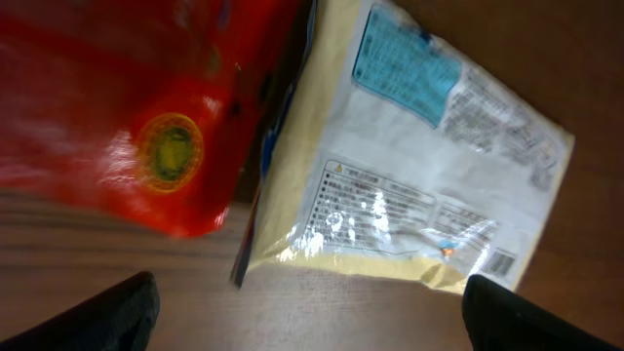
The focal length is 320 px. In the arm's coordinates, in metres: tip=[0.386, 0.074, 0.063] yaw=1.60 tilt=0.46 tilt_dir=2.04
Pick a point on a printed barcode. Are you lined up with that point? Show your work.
Printed barcode: pixel (497, 267)
Spot straight below the gripper: (273, 243)
Error right in the image: about 0.150 m
Error up in the image: about -0.047 m
Image right, in the arm's axes = (cos(yaw), sin(yaw)) = (cos(1.60), sin(1.60)) = (-0.029, 1.000)
Image up, in the arm's axes = (-sin(yaw), cos(yaw)) = (-1.000, -0.029)
Move = error right * image right + error up * image up = 0.150 * (-0.029, 1.000) + (-0.047) * (-1.000, -0.029) = (0.043, 0.151) m
Goal = tip + move = (0.386, 0.074) + (0.043, 0.151) = (0.429, 0.225) m
Length of the move = sqrt(0.043^2 + 0.151^2) = 0.157 m
Lined up (within 0.02 m)? 0.157 >= 0.02, so no
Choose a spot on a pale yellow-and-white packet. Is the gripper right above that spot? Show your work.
Pale yellow-and-white packet: pixel (419, 164)
Spot straight below the gripper: (273, 243)
Error right in the image: about 0.075 m
Error up in the image: about 0.026 m
Image right, in the arm's axes = (cos(yaw), sin(yaw)) = (cos(1.60), sin(1.60)) = (-0.029, 1.000)
Image up, in the arm's axes = (-sin(yaw), cos(yaw)) = (-1.000, -0.029)
Move = error right * image right + error up * image up = 0.075 * (-0.029, 1.000) + 0.026 * (-1.000, -0.029) = (-0.028, 0.074) m
Goal = tip + move = (0.386, 0.074) + (-0.028, 0.074) = (0.358, 0.148) m
Length of the move = sqrt((-0.028)^2 + 0.074^2) = 0.079 m
Lined up (within 0.02 m)? 0.079 >= 0.02, so no
